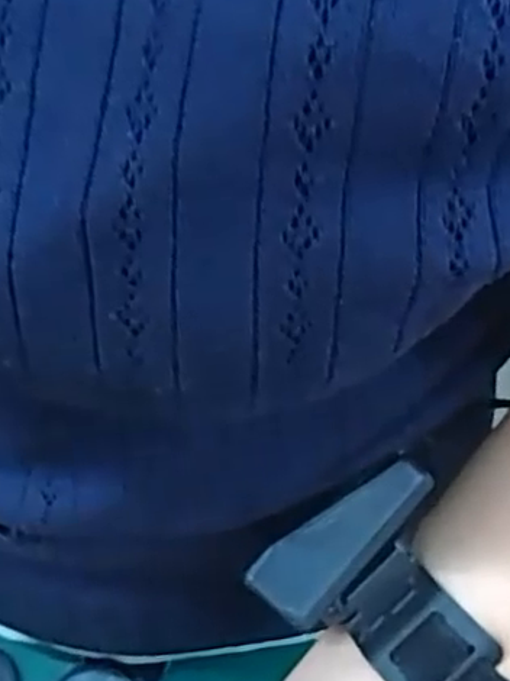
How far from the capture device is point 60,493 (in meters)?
0.28

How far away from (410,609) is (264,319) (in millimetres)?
156

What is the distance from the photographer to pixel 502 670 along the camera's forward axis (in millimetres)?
285

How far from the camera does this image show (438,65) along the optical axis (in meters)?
0.16

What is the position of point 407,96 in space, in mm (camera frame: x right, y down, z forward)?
(25, -39, 159)

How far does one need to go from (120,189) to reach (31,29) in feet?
0.11

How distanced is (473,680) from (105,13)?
0.727 ft

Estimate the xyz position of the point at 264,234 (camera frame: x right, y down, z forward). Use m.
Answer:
(0.002, -0.018, 0.170)

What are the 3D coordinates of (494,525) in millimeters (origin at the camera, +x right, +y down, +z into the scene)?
(79, 61, 293)

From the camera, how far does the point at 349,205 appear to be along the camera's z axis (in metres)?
0.17

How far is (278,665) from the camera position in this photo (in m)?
0.48

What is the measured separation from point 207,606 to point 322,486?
83 mm

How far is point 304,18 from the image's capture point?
0.15 m

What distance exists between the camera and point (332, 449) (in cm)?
30.2

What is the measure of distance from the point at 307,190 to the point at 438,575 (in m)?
0.18

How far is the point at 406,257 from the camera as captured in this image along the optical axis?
17.5cm

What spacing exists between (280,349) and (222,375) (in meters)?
0.01

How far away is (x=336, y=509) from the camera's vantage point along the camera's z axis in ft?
1.00
